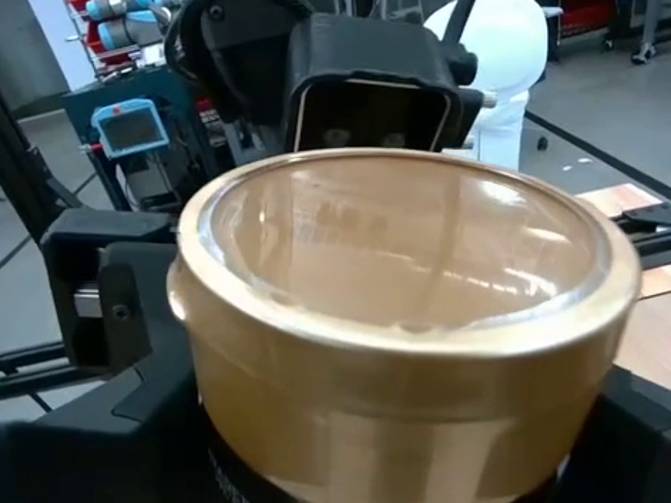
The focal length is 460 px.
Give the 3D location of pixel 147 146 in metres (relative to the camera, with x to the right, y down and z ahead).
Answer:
(-0.943, -0.528, 2.287)

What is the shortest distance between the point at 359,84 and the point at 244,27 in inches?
3.02

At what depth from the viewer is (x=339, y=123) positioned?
0.137 metres

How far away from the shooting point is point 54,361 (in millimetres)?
640

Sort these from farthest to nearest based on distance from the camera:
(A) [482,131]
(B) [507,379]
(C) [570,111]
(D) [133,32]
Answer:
1. (C) [570,111]
2. (D) [133,32]
3. (A) [482,131]
4. (B) [507,379]

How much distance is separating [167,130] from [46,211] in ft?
6.474

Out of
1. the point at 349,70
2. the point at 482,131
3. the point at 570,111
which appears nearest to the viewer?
the point at 349,70

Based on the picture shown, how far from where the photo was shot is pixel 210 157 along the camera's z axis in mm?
2587

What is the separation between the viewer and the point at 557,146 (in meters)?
2.641

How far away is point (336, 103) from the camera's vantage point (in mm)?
132

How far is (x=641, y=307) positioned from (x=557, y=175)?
2.281m

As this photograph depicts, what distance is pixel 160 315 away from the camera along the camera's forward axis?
0.388 feet

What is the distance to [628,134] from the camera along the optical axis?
101.05 inches

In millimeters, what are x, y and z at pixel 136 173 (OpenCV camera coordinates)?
(-1107, -434, 2529)

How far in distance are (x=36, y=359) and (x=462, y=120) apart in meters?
0.709

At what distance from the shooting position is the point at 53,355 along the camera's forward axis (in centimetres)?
63.9

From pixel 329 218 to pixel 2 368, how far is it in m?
0.737

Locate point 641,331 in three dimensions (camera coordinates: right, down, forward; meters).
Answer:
(0.193, 0.050, 0.294)

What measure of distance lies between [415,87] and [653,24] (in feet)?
14.200

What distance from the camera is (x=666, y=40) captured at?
369.6 cm

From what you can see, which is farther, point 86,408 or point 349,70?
point 349,70

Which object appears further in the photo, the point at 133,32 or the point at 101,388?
the point at 133,32

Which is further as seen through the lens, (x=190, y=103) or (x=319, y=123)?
(x=190, y=103)
